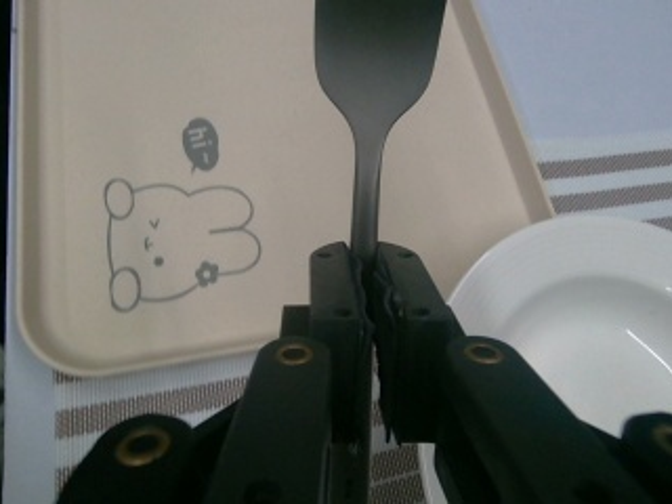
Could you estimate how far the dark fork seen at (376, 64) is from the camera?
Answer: Roughly 0.098 m
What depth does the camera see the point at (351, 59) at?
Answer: Roughly 0.098 m
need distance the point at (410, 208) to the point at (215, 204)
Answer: Roughly 0.105 m
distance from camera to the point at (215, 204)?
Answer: Roughly 0.232 m
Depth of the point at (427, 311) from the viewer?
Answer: Roughly 0.081 m
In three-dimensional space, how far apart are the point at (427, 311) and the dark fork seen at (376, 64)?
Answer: Roughly 0.054 m
